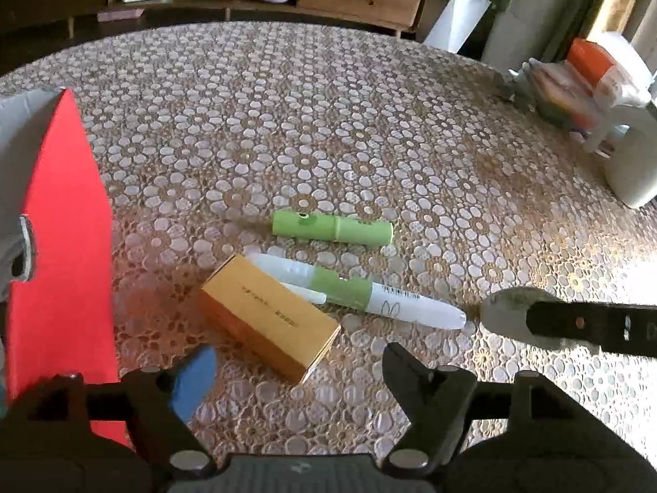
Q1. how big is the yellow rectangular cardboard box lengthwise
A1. 7.1cm

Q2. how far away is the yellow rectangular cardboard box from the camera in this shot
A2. 18.8cm

